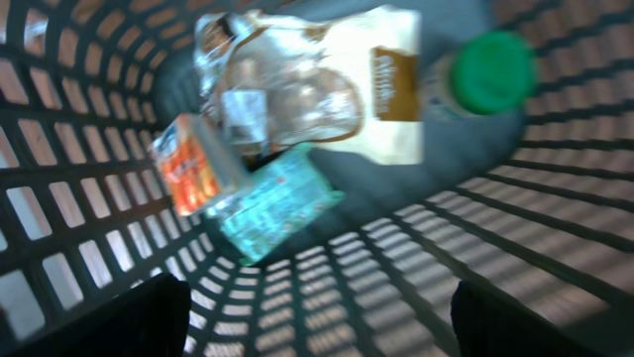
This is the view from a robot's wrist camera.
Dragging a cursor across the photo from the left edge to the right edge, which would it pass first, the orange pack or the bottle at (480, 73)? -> the orange pack
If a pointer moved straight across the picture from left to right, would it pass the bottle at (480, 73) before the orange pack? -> no
